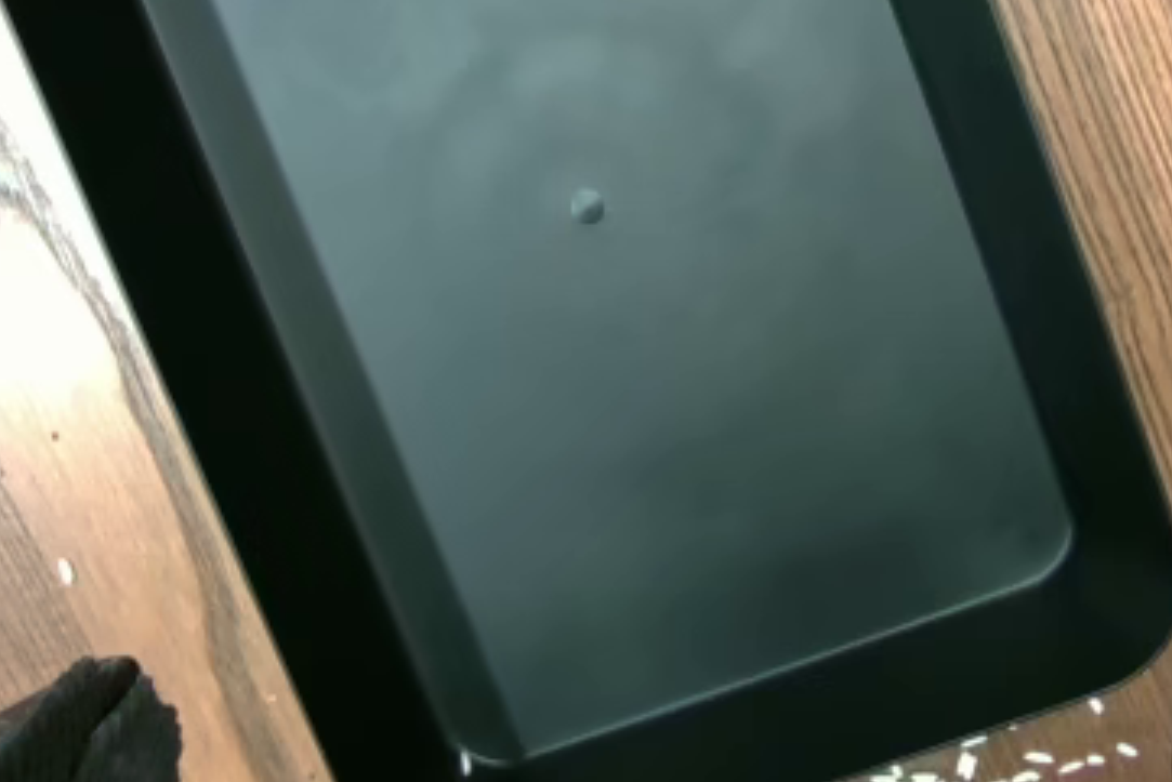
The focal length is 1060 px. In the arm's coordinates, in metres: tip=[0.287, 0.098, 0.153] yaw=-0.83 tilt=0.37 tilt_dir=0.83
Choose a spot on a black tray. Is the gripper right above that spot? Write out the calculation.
Black tray: at (563, 173)
Going straight down, the gripper lands at: (693, 425)
Offset right in the image ≈ -0.033 m
Offset up in the image ≈ 0.060 m
Image right, in the arm's axes = (cos(yaw), sin(yaw)) = (cos(-0.83), sin(-0.83)) = (0.675, -0.738)
Image up, in the arm's axes = (-sin(yaw), cos(yaw)) = (0.738, 0.675)
Move = offset right × image right + offset up × image up = -0.033 × (0.675, -0.738) + 0.060 × (0.738, 0.675) = (0.022, 0.065) m
New position = tip + move = (0.287, 0.098) + (0.022, 0.065) = (0.309, 0.163) m
Length of the move = √(0.022² + 0.065²) = 0.069 m
Lined up (within 0.02 m)? 0.069 ≥ 0.02, so no
